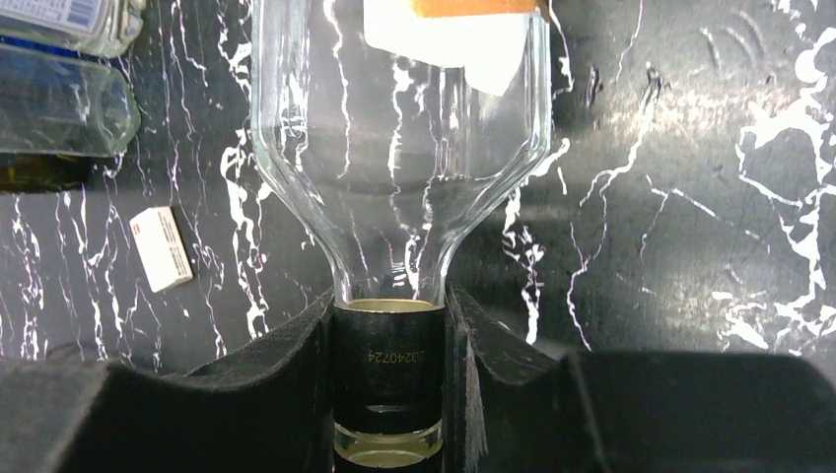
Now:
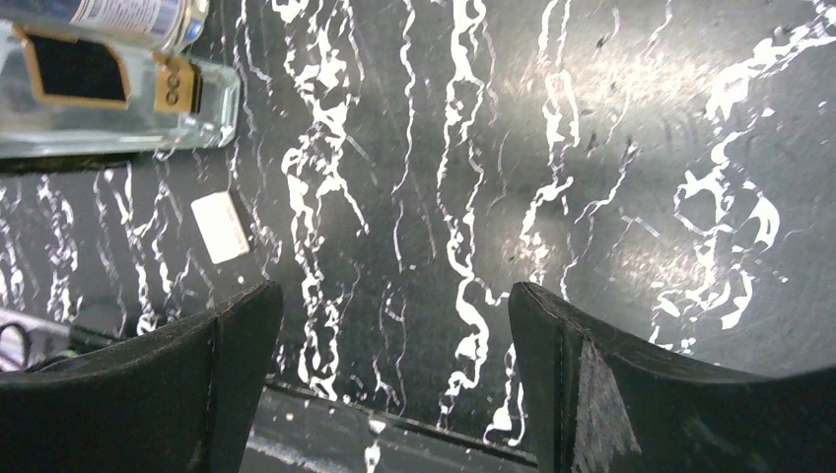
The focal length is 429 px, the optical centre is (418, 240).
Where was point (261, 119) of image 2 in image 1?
[199, 116]
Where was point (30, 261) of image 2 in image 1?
[6, 301]
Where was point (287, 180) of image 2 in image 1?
[226, 186]
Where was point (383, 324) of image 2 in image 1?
hidden
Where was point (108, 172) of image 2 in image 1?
[67, 197]
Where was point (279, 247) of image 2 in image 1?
[222, 271]
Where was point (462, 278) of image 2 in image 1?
hidden
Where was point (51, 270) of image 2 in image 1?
[24, 310]
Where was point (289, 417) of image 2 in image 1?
out of view
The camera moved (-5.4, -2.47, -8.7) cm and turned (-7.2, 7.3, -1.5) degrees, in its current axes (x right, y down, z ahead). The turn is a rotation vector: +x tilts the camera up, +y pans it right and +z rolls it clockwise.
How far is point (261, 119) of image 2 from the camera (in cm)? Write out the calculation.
Same point in image 1: (199, 116)
Lens distortion: small
Corrected for the turn = (199, 116) rotated by (7.2, -7.3, 1.5) degrees = (116, 35)
Disparity in x = 116 - 261 = -145 px
Pixels from centre = 116 - 418 = -302 px
Depth = (focal length * move right - pixels from centre * move ahead) / disparity = (429 * (-5.4) - (-302) * (-8.7)) / (-145) = (-2316.6 - 2627.4) / (-145) = -4944 / (-145) = 34.1 cm
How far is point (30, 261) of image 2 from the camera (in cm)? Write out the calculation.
Same point in image 1: (6, 301)
Lens distortion: small
Corrected for the turn = (6, 301) rotated by (7.2, -7.3, 1.5) degrees = (-111, 239)
Disparity in x = -111 - 30 = -141 px
Pixels from centre = -111 - 418 = -529 px
Depth = (focal length * move right - pixels from centre * move ahead) / disparity = (429 * (-5.4) - (-529) * (-8.7)) / (-141) = (-2316.6 - 4602.3) / (-141) = -6918.9 / (-141) = 49.1 cm
